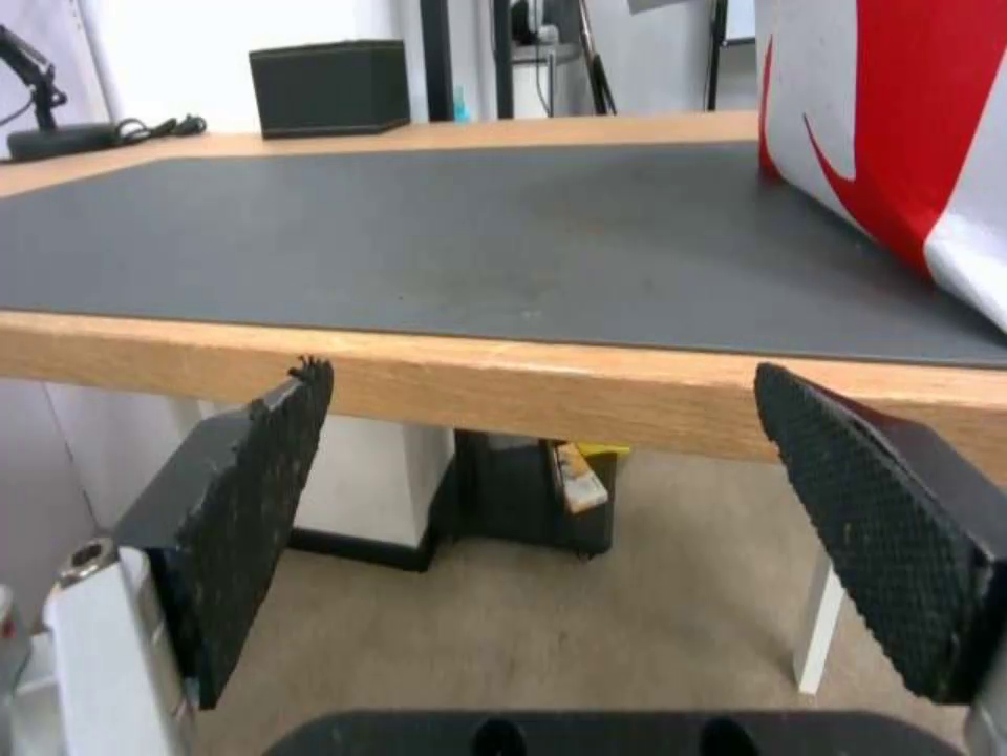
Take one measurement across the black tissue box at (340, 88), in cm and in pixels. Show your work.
Real size ≈ 22.4 cm
Edge pixels: (256, 96), (406, 83)
Size in pixels = √((406 - 256)² + (96 - 83)²) = 151 px
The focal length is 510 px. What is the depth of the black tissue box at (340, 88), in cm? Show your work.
Depth = focal length × real size / size in pixels = 510 × 22.4 / 151 = 75.7 cm
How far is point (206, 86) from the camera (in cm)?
91.4
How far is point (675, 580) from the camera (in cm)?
113.5
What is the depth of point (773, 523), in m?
1.245
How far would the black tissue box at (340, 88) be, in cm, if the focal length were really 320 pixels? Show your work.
Depth = focal length × real size / size in pixels = 320 × 22.4 / 151 = 47.5 cm
